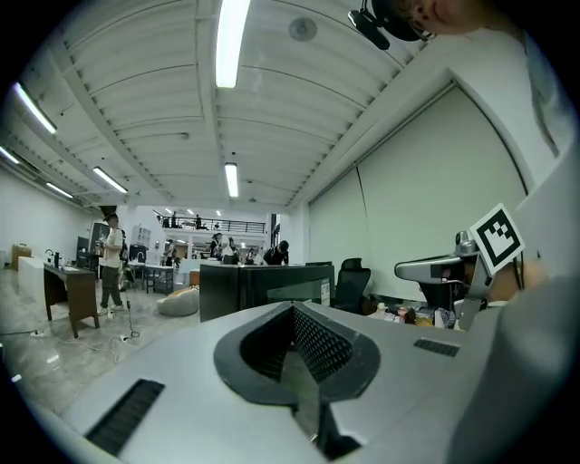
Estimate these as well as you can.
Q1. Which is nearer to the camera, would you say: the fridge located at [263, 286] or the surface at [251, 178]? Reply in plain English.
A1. When the fridge located at [263, 286] and the surface at [251, 178] are compared by distance to the camera, the closer is the fridge located at [263, 286].

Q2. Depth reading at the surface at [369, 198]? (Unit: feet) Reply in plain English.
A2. The z-distance from the camera to the surface at [369, 198] is 6 feet.

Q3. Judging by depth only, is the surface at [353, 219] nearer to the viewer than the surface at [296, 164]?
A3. Yes.

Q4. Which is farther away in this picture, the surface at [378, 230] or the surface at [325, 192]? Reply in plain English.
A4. Ranking the surface at [378, 230] and the surface at [325, 192] by depth, the farther comes out as the surface at [325, 192].

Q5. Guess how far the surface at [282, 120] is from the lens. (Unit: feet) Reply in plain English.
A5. The camera sees the surface at [282, 120] at a depth of 5 feet.

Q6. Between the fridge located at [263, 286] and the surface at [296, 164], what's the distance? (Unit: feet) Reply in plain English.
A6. The distance separating the fridge located at [263, 286] and the surface at [296, 164] is roughly 9 feet.

